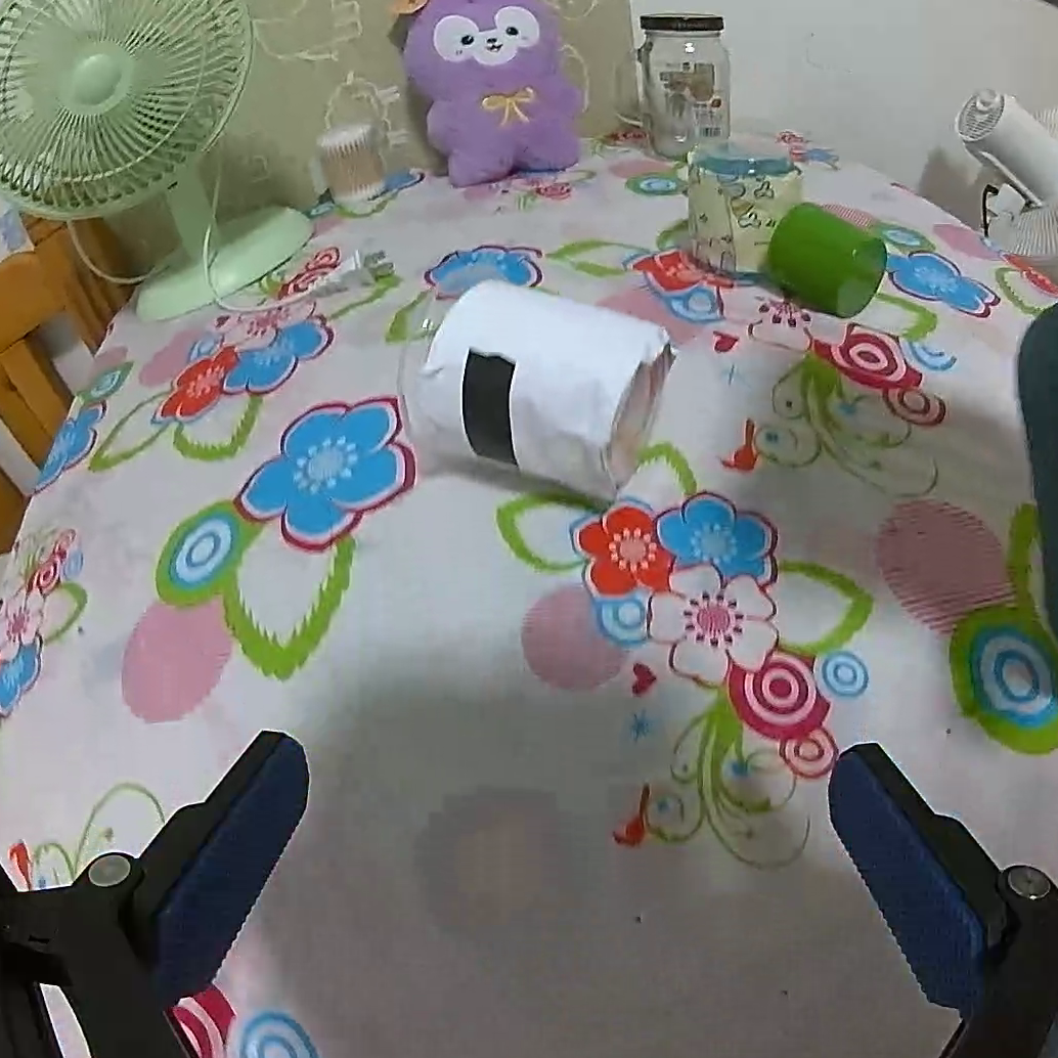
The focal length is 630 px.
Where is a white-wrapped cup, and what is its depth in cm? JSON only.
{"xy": [548, 387], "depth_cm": 18.8}
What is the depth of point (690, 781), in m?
0.165
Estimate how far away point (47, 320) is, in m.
0.470
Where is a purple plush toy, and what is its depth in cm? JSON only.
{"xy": [481, 49], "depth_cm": 39.9}
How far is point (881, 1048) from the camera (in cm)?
10.9
